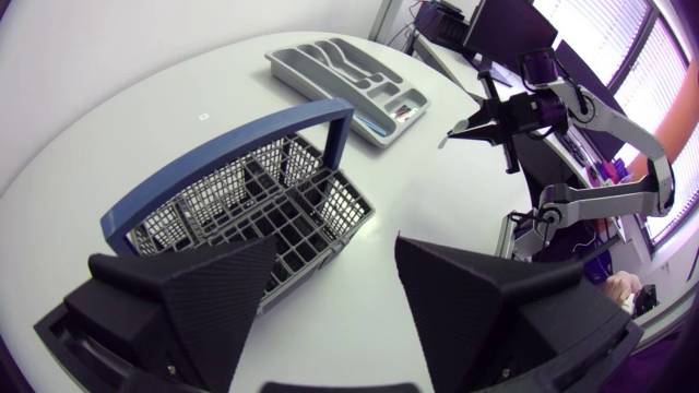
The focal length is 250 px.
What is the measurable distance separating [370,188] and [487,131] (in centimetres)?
21.7

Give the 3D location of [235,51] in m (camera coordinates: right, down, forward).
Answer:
(-0.297, -0.361, 0.598)

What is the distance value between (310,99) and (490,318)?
0.531 metres

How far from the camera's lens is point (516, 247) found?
0.377 metres

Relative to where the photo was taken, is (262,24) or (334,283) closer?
(334,283)

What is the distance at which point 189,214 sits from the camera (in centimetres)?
20.8

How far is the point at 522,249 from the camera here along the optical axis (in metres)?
0.370

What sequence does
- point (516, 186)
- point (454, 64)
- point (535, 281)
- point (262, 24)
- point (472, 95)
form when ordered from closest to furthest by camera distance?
point (535, 281) → point (516, 186) → point (262, 24) → point (472, 95) → point (454, 64)

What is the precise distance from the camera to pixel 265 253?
92mm

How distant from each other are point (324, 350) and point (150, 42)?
2.397ft

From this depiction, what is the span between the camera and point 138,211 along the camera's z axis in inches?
3.89

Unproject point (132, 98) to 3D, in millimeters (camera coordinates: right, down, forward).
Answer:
(-481, -185, 405)

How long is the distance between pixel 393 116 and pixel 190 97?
0.471m

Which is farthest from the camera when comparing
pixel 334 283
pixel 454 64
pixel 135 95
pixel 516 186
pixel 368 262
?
pixel 454 64

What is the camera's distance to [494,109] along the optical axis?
11.90 inches

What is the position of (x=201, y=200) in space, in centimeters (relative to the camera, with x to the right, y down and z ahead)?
(-12.9, 2.1, 20.6)

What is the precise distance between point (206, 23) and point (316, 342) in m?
0.764

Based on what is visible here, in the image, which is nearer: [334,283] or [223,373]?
[223,373]

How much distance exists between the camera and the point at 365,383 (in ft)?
0.768

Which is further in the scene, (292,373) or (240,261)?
(292,373)

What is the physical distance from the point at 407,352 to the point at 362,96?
0.489 meters

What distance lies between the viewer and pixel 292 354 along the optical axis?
0.791 feet

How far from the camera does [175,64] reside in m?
0.510
